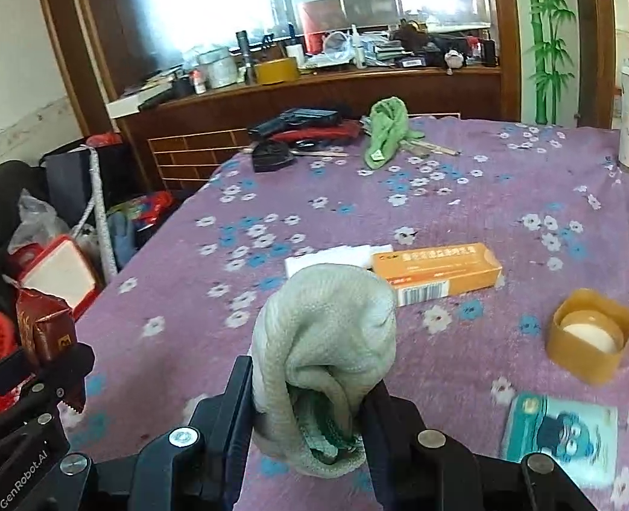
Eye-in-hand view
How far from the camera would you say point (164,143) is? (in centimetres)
111.1 centimetres
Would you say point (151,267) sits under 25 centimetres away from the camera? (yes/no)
No
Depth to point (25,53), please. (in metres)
1.046 metres
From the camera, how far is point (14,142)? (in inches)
43.7 inches
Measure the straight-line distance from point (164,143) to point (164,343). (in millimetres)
990 millimetres
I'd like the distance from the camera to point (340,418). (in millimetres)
95 millimetres
